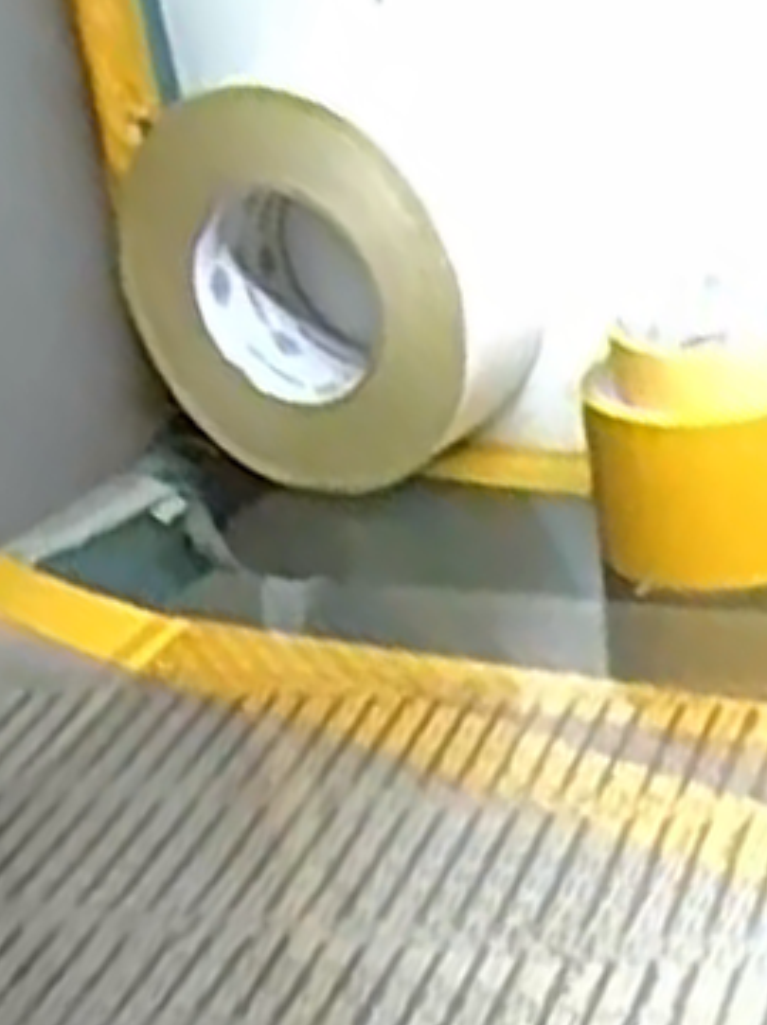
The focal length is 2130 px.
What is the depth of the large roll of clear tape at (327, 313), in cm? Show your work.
Endpoints: (167, 105), (447, 452)
Physical size: about 15.7 cm
Size in the image = sqrt((447 - 167)^2 + (452 - 105)^2) = 446 px
Depth = focal length * physical size / size in the image = 2130 * 15.7 / 446 = 75.0 cm
